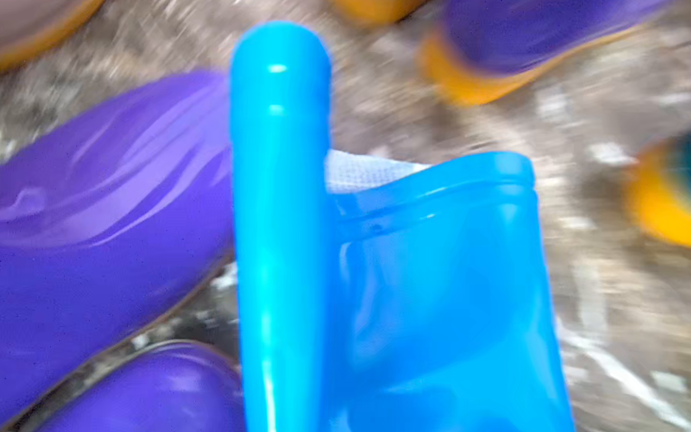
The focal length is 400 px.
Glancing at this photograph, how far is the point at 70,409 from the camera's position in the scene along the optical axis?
120 mm

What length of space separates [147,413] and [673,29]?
1.344ft

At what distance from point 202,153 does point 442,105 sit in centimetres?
15.6

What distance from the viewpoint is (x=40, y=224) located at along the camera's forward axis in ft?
0.367

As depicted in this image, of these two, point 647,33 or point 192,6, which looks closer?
point 192,6

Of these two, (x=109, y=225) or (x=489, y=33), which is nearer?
(x=109, y=225)

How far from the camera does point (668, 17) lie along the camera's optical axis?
13.18 inches

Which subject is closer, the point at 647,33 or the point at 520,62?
the point at 520,62

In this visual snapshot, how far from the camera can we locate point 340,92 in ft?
0.765

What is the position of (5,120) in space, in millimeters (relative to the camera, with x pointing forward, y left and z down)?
(170, 170, -44)

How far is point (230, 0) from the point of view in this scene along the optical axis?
0.231m

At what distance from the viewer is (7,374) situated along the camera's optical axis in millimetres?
95

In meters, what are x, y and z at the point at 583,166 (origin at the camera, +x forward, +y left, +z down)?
(0.266, -0.138, -0.028)

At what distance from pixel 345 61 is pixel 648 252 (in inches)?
7.86

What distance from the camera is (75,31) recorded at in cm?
19.5

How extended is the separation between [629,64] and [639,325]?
0.168 metres

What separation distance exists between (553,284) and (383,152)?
110 millimetres

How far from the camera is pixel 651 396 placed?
0.753ft

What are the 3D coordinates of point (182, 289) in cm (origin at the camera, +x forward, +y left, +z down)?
(14.8, 6.4, 2.7)

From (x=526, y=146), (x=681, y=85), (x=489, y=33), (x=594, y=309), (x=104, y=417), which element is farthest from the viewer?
(x=681, y=85)

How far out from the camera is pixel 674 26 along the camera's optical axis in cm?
33.4

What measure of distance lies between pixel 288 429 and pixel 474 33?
200 millimetres

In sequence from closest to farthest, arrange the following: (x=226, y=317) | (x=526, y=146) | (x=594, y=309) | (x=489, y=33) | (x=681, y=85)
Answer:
(x=226, y=317)
(x=489, y=33)
(x=594, y=309)
(x=526, y=146)
(x=681, y=85)
